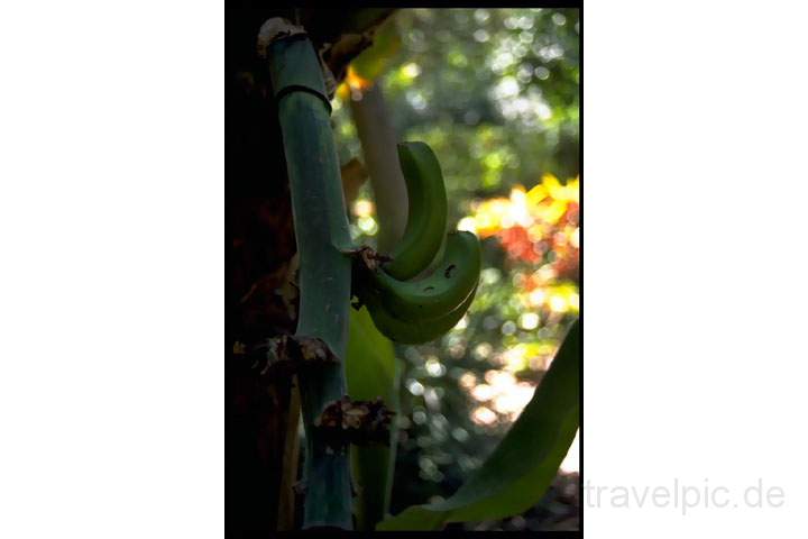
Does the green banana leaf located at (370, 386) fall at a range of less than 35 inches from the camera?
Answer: no
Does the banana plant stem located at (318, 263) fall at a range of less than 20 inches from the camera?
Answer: no
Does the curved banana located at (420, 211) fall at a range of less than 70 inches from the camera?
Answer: yes
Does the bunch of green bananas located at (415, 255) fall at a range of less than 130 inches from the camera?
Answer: yes
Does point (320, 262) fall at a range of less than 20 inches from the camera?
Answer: no
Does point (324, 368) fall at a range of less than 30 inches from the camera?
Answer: no
